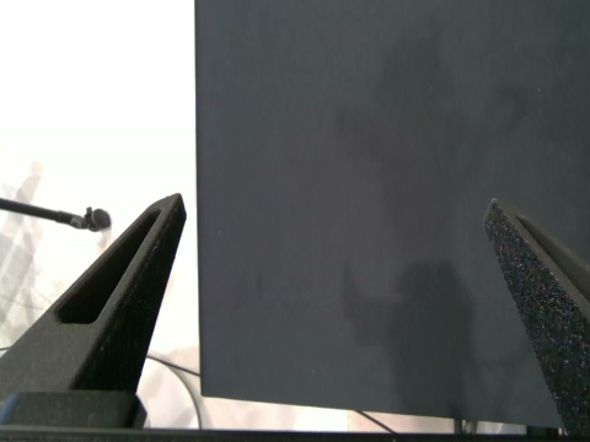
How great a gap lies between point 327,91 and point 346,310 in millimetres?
248

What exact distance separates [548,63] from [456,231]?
0.621ft

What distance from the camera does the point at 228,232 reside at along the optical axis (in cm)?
48.5

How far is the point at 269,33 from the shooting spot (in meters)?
0.486

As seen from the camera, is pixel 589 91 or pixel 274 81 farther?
pixel 274 81

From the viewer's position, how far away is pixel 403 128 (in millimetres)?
428

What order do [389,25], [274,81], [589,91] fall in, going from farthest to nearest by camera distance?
[274,81] > [389,25] > [589,91]

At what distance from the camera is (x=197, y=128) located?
0.509 m

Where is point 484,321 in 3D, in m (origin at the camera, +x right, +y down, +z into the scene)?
(0.189, 0.100, 0.391)

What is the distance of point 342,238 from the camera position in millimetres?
441

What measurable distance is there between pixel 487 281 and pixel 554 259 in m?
0.325

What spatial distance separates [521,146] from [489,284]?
141mm

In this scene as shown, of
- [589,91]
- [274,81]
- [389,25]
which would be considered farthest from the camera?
[274,81]

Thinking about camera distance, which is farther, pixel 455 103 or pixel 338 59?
pixel 338 59

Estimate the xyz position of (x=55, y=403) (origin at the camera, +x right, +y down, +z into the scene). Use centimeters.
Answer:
(-3.9, 3.0, 6.6)

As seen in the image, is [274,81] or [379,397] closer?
[379,397]

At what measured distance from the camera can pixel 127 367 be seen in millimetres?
84

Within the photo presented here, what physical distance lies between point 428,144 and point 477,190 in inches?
2.74

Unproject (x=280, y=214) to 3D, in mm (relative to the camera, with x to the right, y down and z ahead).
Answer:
(-16, -8, 466)

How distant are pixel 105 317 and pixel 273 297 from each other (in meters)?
0.390

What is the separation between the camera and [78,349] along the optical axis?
0.073 m

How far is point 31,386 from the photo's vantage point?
0.224 feet

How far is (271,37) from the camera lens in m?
0.485
